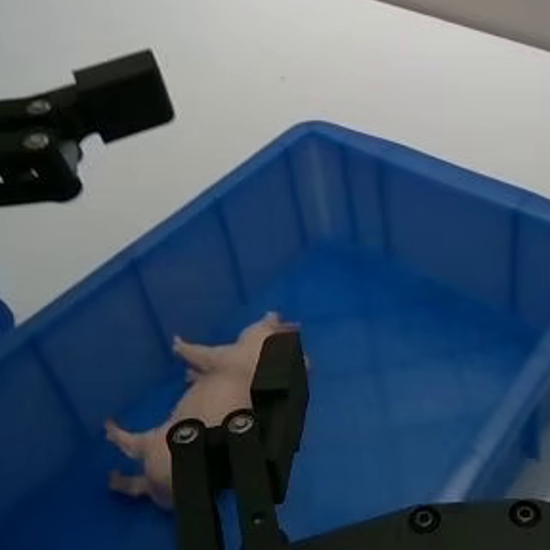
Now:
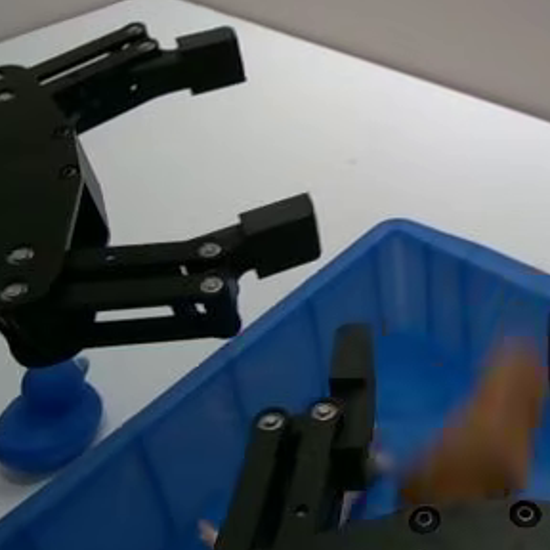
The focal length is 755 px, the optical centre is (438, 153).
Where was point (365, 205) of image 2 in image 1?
[295, 119]
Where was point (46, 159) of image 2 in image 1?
out of view
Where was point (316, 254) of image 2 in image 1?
[167, 117]
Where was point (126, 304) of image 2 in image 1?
out of view
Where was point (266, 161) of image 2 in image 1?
[195, 79]
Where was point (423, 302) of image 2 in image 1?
[344, 207]
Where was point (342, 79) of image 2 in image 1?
out of view
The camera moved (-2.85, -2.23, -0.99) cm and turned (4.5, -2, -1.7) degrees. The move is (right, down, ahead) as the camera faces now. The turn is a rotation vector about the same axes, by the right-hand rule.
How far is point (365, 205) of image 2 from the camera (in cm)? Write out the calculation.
Match in image 1: (295, 119)
Lens distortion: small
Without the rotation = (295, 119) rotated by (-4.5, 2, 1.7) degrees = (322, 175)
Shift in x = 322 − 365 = -43 px
Pixels from centre = 322 − 438 = -116 px
Depth = (focal length × move right − pixels from centre × move ahead) / shift = (755 × (-2.85) − (-116) × (-0.99)) / (-43) = (-2151.75 − 114.84) / (-43) = -2266.59 / (-43) = 52.7 cm
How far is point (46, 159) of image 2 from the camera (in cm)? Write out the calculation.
Match in image 1: out of view, so can't triangulate
Depth ≈ 19.4 cm
